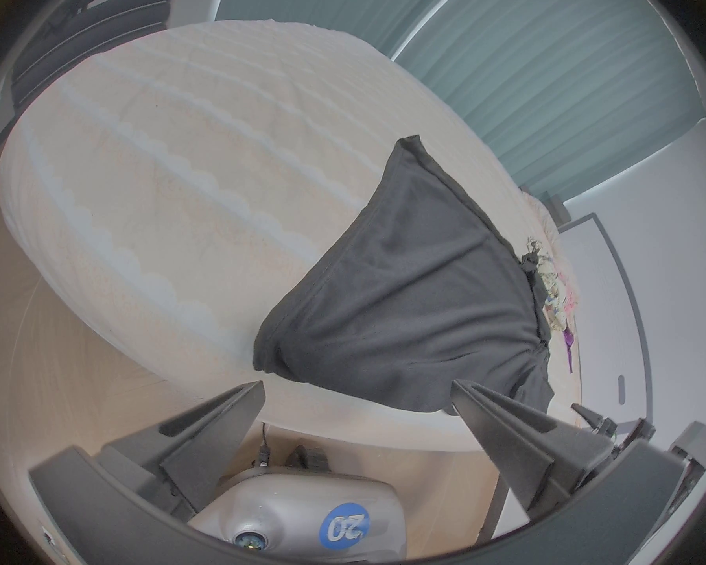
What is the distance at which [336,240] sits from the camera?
0.531 ft

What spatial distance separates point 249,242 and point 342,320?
8.1 cm

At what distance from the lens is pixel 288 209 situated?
150 millimetres

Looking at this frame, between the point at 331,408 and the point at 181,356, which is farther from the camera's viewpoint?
the point at 331,408

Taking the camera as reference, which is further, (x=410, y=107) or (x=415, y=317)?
(x=410, y=107)

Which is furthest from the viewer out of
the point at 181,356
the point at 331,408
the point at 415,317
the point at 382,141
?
the point at 382,141

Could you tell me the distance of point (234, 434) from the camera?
6.3 cm

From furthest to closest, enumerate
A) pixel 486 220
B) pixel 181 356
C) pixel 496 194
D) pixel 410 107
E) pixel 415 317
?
pixel 496 194, pixel 410 107, pixel 486 220, pixel 415 317, pixel 181 356

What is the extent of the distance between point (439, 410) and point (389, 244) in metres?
0.16

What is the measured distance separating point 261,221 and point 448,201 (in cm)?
27.8

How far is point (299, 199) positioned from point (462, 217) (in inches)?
10.58

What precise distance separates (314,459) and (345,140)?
56.4cm

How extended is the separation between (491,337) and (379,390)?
19.1 centimetres

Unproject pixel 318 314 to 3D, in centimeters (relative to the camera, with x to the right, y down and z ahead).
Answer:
(-2.1, 1.9, 12.3)

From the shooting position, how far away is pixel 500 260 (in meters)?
0.34

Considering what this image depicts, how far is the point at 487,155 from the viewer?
0.80m

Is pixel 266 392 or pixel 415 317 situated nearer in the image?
pixel 266 392

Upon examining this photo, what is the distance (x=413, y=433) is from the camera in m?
0.14

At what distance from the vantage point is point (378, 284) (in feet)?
0.51

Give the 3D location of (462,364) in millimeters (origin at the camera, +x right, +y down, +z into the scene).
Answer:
(105, 79, 173)

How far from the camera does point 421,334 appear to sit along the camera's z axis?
0.16m

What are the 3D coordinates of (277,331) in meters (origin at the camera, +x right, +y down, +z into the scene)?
(-0.041, 0.026, 0.105)

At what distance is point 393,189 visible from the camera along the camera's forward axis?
0.22 meters
